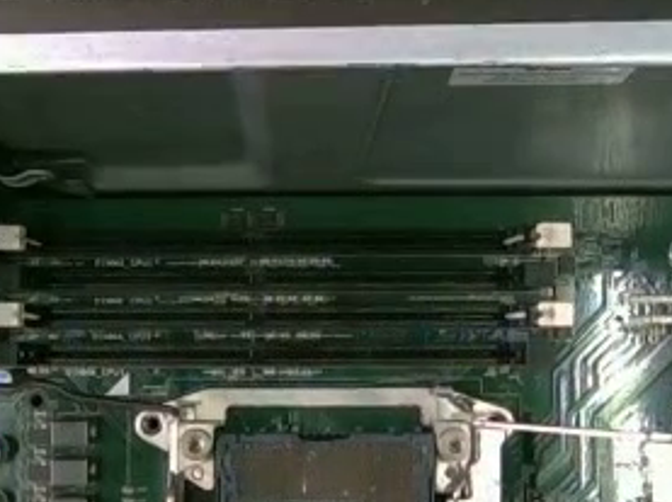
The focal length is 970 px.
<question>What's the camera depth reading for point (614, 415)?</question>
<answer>26.6 centimetres</answer>
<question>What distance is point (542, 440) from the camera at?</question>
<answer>26.4 centimetres</answer>
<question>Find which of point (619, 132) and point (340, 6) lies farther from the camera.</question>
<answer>point (619, 132)</answer>
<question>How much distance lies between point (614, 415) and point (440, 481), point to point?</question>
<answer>5.1 centimetres</answer>
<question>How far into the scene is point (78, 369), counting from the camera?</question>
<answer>26.0 centimetres</answer>
